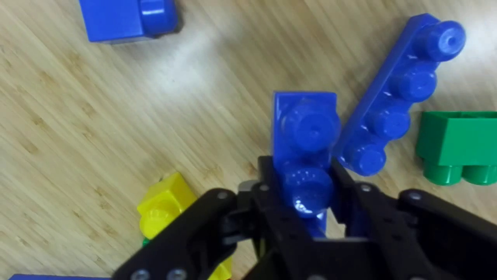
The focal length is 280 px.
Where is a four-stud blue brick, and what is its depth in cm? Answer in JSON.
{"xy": [388, 105], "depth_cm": 20.8}
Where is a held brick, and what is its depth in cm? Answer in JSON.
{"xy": [310, 128], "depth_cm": 12.9}
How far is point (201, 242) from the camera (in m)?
0.097
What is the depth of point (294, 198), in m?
0.137
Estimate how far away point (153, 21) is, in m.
0.192
